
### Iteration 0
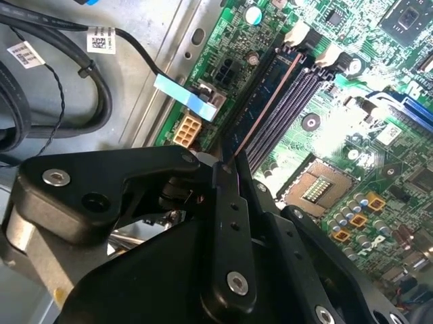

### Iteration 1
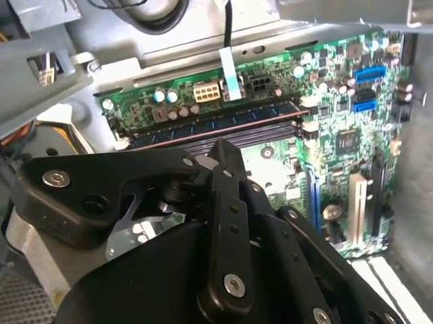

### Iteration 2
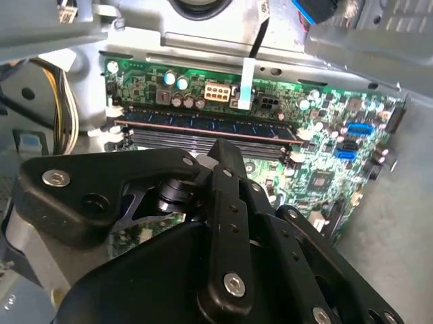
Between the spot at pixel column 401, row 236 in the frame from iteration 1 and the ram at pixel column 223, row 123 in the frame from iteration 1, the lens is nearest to the ram at pixel column 223, row 123 in the frame from iteration 1.
